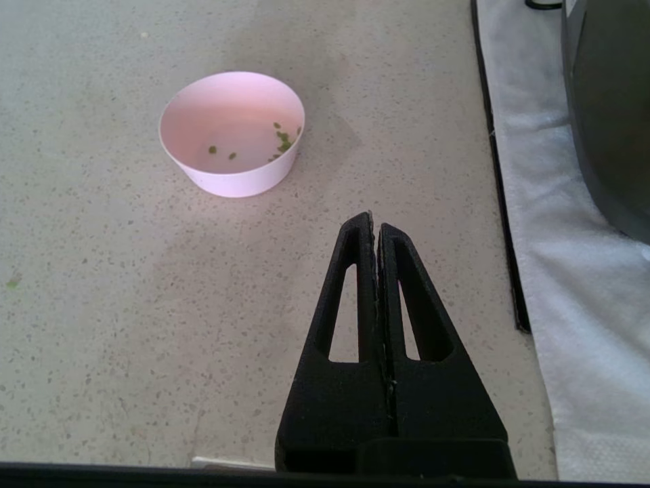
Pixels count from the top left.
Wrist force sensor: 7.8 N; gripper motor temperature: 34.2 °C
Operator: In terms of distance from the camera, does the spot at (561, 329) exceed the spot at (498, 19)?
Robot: Nope.
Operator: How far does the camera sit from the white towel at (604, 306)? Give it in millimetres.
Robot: The depth is 323 mm.
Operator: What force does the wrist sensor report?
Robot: 7.8 N
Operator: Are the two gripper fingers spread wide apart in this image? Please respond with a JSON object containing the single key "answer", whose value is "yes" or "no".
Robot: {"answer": "no"}
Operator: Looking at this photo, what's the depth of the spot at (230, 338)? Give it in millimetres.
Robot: It's about 310 mm away.
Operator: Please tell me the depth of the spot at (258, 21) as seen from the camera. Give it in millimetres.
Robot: The depth is 513 mm.
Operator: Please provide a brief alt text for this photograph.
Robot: Black robotic gripper near a pink bowl on a speckled countertop
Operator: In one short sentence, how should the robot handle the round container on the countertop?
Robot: It should grip the rim gently and keep the container upright so that its contents do not spill.
